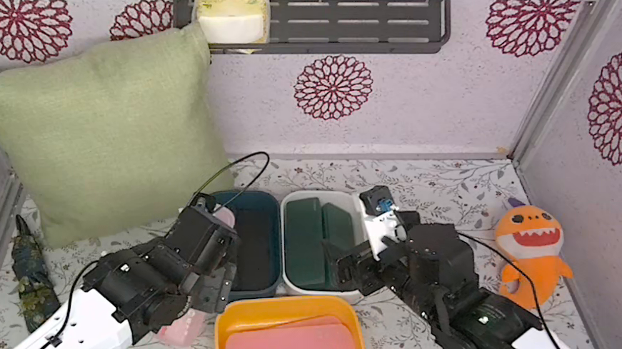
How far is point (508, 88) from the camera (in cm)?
115.4
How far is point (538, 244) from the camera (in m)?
0.99
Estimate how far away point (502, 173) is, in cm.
121.5
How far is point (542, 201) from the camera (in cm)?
118.7
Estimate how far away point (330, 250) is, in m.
0.71
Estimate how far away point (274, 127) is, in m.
1.23
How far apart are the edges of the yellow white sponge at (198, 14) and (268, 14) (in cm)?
12.3
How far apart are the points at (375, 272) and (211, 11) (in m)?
0.53
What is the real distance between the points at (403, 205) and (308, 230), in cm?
26.0
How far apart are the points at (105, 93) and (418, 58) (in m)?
0.65
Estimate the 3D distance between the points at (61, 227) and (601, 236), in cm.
104.5
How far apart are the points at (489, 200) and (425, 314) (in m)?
0.65
